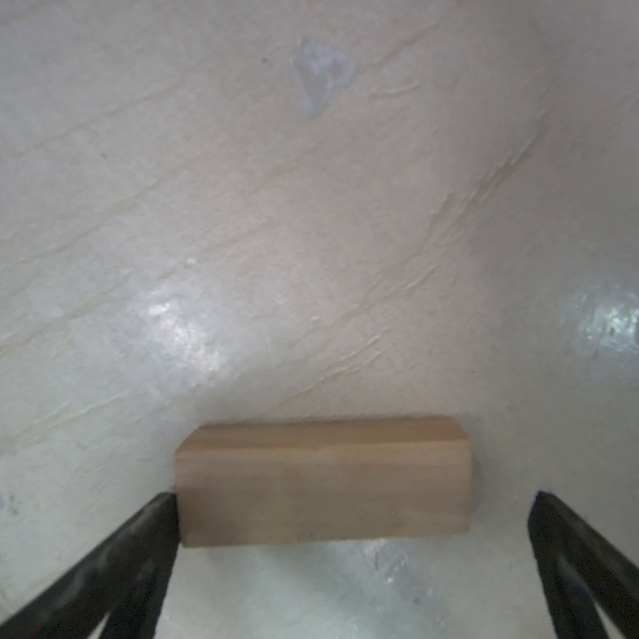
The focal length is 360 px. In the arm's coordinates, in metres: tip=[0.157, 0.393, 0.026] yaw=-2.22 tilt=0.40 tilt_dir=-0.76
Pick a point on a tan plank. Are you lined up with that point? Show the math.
Tan plank: pixel (324, 481)
Where the gripper would land: (352, 520)
Offset right in the image ≈ -0.008 m
Offset up in the image ≈ 0.010 m
Image right, in the arm's axes = (cos(yaw), sin(yaw)) = (cos(-2.22), sin(-2.22)) = (-0.605, -0.797)
Image up, in the arm's axes = (-sin(yaw), cos(yaw)) = (0.797, -0.605)
Move = offset right * image right + offset up * image up = -0.008 * (-0.605, -0.797) + 0.010 * (0.797, -0.605) = (0.013, 0.000) m
New position = tip + move = (0.157, 0.393) + (0.013, 0.000) = (0.170, 0.393) m
Length of the move = sqrt(0.013^2 + 0.000^2) = 0.013 m
Lined up (within 0.02 m)? 0.013 < 0.02, so yes
